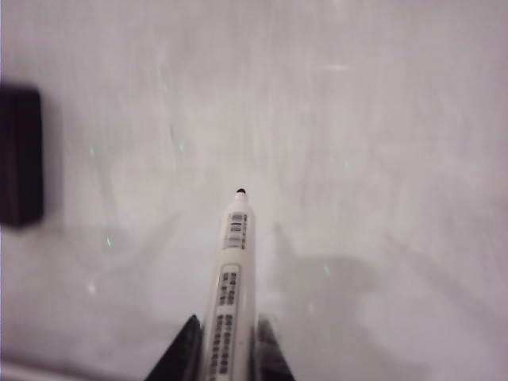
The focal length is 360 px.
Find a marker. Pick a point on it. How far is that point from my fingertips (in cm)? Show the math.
Where the fingertips would meet: at (224, 329), depth ≈ 9.6 cm
Marker: at (228, 336), depth ≈ 9.0 cm
Forward = object depth − fingertip depth = 9.0 − 9.6 = -0.6 cm
Right of the fingertips ≈ 0.1 cm
Down from the fingertips ≈ 0.0 cm
Total distance = √(forward² + right² + down²) = √((-0.6)² + 0.1² + 0.0²) = 0.6 cm
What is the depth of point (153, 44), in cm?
27.8
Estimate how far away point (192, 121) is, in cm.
29.0
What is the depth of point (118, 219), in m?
0.330
